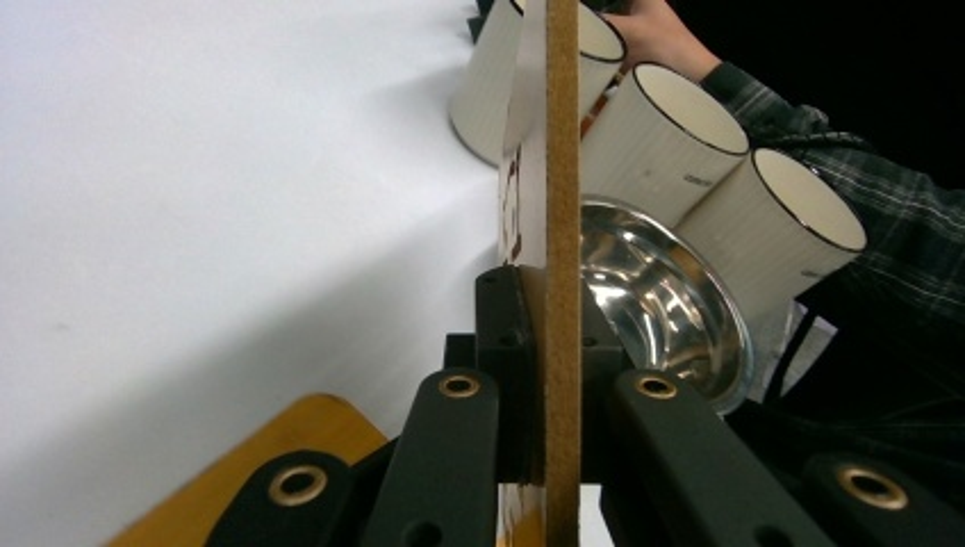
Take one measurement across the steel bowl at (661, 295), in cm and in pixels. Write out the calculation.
Physical size ≈ 13.3 cm
Edges: (601, 198), (731, 409)
Size in the image = √((731 − 601)² + (409 − 198)²) = 248 px
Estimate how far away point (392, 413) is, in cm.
21.0
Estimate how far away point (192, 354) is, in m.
0.19
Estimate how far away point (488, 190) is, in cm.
32.8
